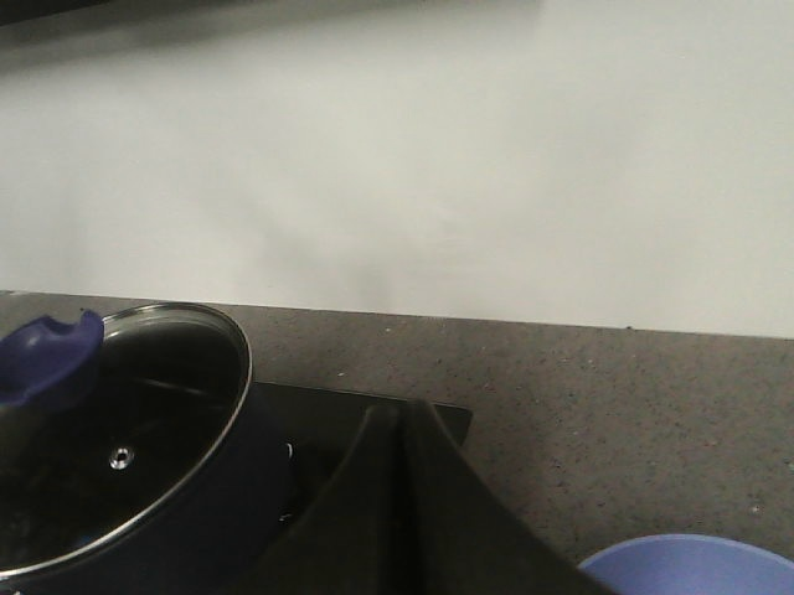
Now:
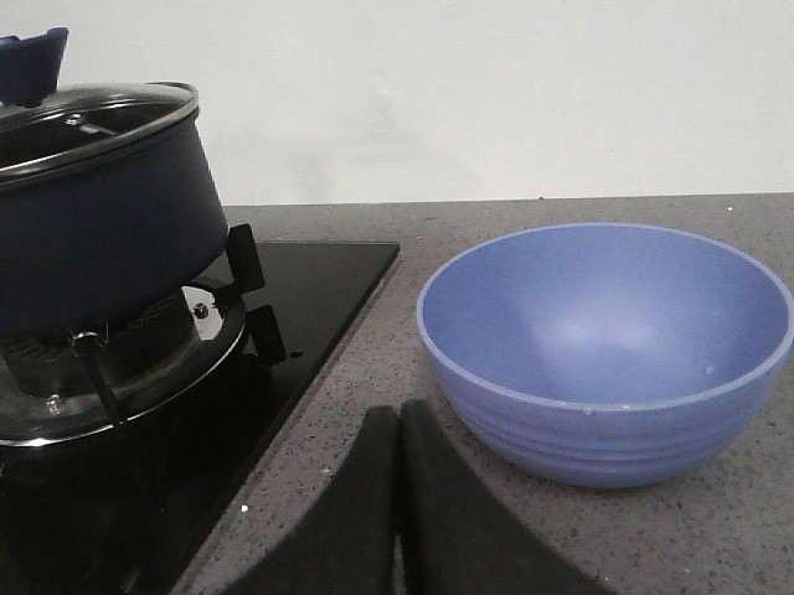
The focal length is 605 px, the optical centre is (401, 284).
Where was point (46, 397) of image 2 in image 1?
out of view
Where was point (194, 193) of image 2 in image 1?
[253, 480]
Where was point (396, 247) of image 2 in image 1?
[469, 412]
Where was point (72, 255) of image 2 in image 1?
out of view
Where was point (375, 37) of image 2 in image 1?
[434, 163]
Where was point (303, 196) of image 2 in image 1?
[361, 303]
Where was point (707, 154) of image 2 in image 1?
out of view
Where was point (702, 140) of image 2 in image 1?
out of view
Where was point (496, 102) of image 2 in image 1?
[576, 227]
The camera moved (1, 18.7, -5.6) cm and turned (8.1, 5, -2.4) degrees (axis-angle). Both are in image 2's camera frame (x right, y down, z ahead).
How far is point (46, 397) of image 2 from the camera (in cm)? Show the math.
In image 1: out of view, so can't triangulate
Estimated depth ≈ 35.3 cm
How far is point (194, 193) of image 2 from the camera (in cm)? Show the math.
In image 1: (253, 480)
Lens distortion: small
With the camera's turn undone = (253, 480) rotated by (-8.1, -5, 2.4) degrees = (174, 578)
Shift in y = 578 − 193 = 385 px
Pixels from centre = 578 − 284 = 294 px
Depth = (focal length × move down − pixels from centre × move ahead) ÷ shift = (605 × 18.7 − 294 × (-5.6)) ÷ 385 = (11313.5 − (-1646.4)) ÷ 385 = 12959.9 ÷ 385 = 33.7 cm
